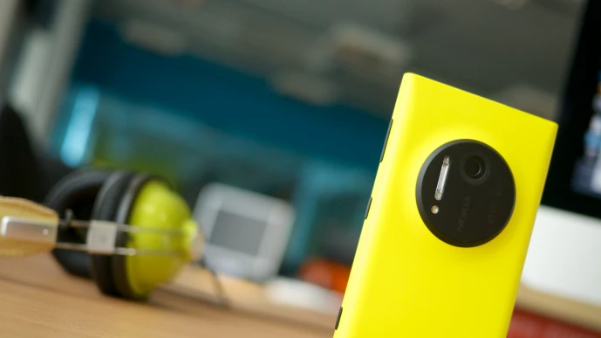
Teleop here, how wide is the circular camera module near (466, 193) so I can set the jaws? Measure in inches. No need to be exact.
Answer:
2 inches
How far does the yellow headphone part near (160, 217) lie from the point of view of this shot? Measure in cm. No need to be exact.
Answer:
57 centimetres
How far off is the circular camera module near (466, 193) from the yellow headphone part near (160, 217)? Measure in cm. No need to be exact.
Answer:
21 centimetres
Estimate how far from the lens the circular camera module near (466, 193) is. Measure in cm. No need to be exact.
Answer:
45 centimetres
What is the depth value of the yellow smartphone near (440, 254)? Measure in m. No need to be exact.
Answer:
0.44 metres
